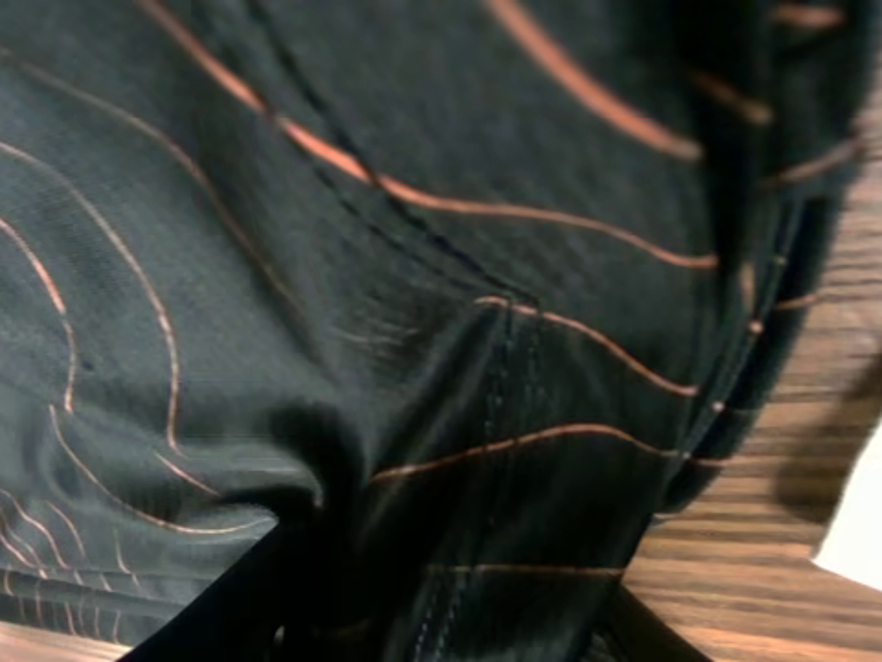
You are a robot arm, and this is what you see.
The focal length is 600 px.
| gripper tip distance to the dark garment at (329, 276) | 5 cm |
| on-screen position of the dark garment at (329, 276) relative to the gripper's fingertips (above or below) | above |
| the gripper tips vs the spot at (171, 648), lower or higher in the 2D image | higher |
